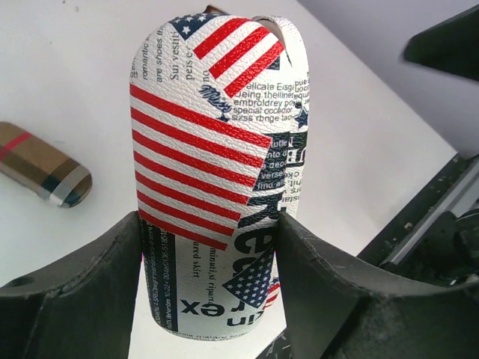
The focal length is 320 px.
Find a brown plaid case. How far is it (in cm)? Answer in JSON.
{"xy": [7, 147], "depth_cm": 40.0}
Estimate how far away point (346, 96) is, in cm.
64.1
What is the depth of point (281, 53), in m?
0.116
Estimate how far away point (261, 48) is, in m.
0.111
